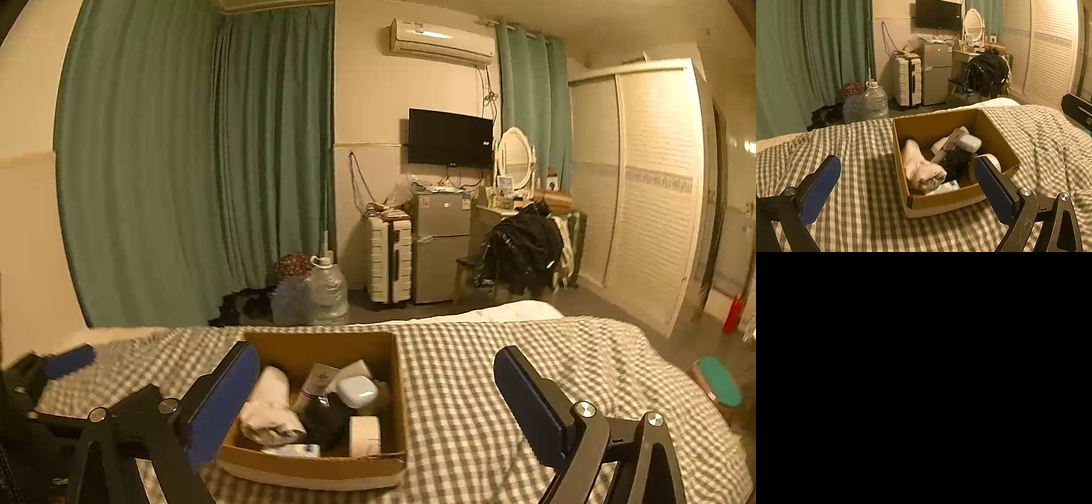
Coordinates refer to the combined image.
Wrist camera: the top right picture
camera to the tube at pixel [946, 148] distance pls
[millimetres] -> The camera is 319 mm from the tube at pixel [946, 148].
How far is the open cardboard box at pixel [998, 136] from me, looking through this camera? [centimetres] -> Its depth is about 30 cm.
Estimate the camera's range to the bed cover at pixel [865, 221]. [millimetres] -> It's roughly 231 mm from the lens.
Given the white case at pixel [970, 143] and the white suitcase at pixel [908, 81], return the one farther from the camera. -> The white suitcase is the farther one.
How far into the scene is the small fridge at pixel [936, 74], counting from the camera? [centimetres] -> Around 194 cm.
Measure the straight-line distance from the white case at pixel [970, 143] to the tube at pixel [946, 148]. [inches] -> Close to 2 in.
